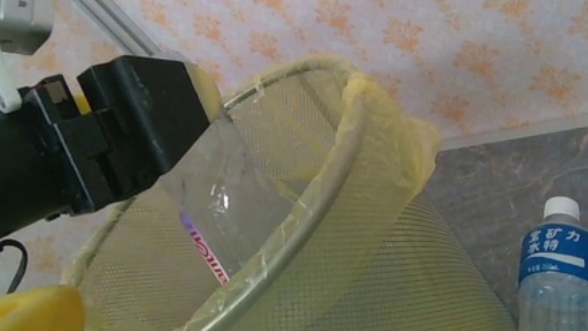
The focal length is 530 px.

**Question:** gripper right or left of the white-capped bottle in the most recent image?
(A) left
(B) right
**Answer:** A

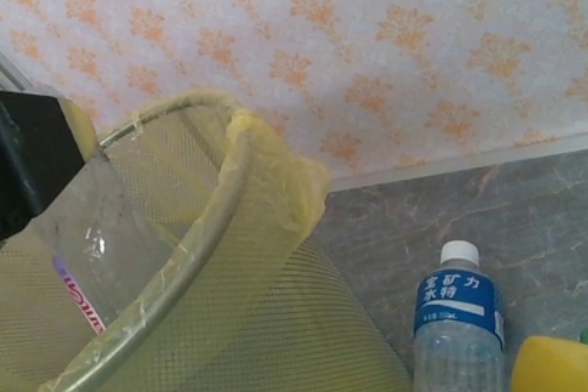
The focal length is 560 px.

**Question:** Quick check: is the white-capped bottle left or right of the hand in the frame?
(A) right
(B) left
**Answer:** A

